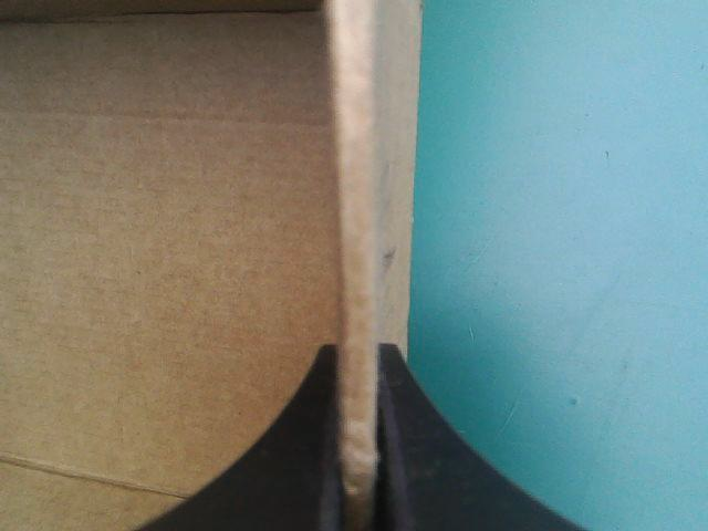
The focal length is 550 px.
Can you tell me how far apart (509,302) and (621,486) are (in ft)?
0.41

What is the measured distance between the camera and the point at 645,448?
326mm

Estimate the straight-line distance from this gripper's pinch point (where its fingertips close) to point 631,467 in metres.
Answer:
0.28

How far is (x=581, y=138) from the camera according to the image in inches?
15.51

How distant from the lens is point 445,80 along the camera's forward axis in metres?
0.45

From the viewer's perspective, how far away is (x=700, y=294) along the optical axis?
0.34 m

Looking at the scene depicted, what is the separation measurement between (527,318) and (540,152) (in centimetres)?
12.3

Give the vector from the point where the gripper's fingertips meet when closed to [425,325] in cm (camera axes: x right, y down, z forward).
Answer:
(5.1, 3.0, 27.0)

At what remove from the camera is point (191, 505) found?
6.3cm

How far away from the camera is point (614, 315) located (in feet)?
1.16

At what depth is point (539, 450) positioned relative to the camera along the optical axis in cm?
34.5

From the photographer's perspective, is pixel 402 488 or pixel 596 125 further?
pixel 596 125

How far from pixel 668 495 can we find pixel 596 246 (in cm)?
15.3

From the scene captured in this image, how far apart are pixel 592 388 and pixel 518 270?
88 millimetres

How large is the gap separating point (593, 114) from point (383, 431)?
37.2 centimetres

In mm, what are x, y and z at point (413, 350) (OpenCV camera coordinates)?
(43, 79, 390)

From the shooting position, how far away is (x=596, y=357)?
0.35 metres

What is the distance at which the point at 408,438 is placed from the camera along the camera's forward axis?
82 millimetres

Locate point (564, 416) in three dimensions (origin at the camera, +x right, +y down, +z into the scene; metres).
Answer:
(0.133, 0.111, 0.346)

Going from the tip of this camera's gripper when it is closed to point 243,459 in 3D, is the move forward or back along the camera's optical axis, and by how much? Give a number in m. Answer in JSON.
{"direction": "back", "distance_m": 0.048}

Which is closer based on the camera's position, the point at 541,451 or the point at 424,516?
the point at 424,516

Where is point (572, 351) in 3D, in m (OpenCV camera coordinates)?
(0.142, 0.072, 0.356)

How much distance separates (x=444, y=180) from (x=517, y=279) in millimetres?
94

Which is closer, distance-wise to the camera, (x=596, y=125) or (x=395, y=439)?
(x=395, y=439)

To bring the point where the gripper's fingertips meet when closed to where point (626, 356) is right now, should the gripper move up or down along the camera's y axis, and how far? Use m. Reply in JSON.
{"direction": "down", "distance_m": 0.041}
